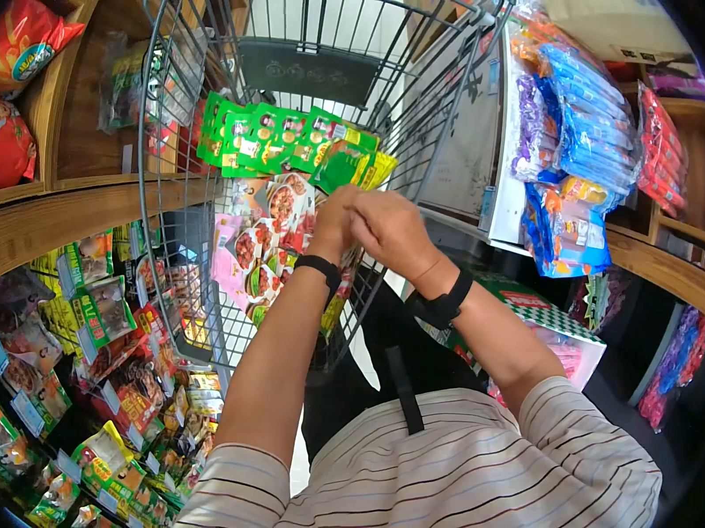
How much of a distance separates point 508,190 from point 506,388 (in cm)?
36.1

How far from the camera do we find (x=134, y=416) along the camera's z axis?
19.27 inches

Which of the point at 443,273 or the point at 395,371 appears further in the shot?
the point at 395,371

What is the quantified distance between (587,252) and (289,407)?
64.9 centimetres

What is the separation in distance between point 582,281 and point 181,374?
1738 millimetres

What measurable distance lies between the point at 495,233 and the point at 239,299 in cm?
59.6

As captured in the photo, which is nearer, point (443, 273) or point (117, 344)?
point (443, 273)

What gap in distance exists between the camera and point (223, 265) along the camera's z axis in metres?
0.611

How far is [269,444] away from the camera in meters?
0.210

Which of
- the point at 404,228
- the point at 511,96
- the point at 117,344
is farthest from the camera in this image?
the point at 117,344

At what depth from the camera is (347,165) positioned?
0.553 m

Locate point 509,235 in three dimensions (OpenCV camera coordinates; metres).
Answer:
(0.318, -0.057, 0.481)

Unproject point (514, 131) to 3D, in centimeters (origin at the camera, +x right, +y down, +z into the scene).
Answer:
(31.3, -24.8, 40.3)

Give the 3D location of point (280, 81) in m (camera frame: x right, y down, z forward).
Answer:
(-0.138, -0.368, 0.441)

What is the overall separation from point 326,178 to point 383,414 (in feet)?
1.597

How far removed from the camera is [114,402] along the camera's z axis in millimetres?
376

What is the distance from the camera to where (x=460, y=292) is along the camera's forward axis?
0.322m

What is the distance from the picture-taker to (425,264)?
32.9 centimetres

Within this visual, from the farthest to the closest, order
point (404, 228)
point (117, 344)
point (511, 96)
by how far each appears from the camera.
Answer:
point (117, 344) > point (511, 96) > point (404, 228)

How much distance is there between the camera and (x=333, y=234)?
424 mm

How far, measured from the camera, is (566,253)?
42.1cm

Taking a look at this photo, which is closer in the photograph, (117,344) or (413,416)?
(413,416)

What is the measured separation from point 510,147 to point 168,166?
76.0 cm
